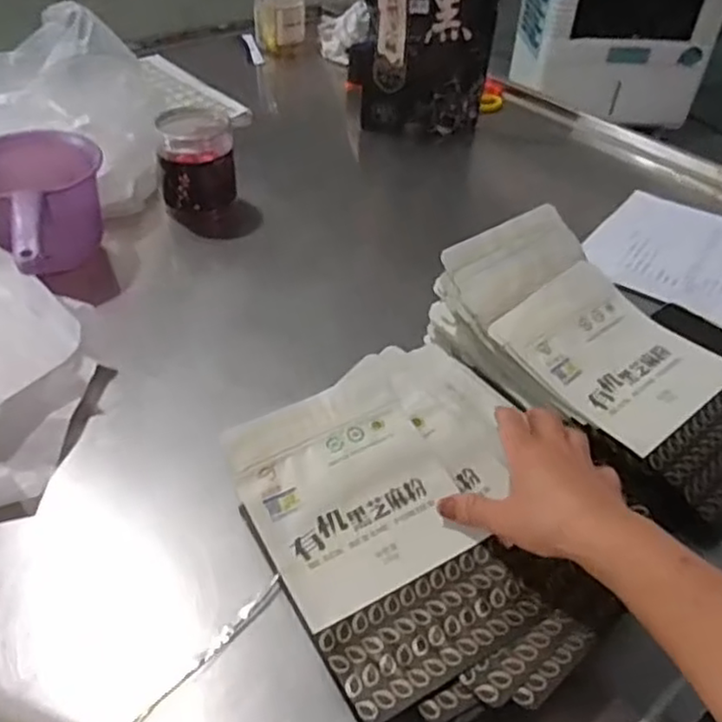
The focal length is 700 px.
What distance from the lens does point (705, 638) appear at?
33.3cm

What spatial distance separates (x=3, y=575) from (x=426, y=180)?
0.781 m

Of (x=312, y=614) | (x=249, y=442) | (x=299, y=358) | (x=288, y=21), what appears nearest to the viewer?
(x=312, y=614)

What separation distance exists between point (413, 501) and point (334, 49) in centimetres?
98.7

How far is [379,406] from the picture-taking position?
52.6cm

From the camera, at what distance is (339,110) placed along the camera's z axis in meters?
1.333

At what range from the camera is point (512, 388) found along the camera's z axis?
575mm

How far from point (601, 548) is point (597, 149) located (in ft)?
2.628

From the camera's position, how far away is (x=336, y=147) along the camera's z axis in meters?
1.354

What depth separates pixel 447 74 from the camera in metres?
0.964

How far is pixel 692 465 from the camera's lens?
50.8 cm

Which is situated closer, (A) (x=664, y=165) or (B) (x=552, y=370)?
(B) (x=552, y=370)

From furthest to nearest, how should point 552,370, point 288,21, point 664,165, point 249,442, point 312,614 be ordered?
point 288,21 → point 664,165 → point 552,370 → point 249,442 → point 312,614

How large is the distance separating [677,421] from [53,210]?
59.1 cm

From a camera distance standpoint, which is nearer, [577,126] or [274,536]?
[274,536]

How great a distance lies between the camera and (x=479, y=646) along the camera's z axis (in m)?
0.412

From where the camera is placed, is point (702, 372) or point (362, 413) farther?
point (702, 372)

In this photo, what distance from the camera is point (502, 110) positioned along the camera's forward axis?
3.662 feet

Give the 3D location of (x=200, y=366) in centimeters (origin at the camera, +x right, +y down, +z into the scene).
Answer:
(-15.0, 0.5, 64.9)

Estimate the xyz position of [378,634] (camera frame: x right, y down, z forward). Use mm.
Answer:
(10, 167, 422)

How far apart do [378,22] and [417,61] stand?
0.071 metres

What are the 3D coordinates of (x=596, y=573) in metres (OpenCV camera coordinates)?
(0.130, 0.118, 0.388)

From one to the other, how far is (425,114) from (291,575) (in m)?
0.739
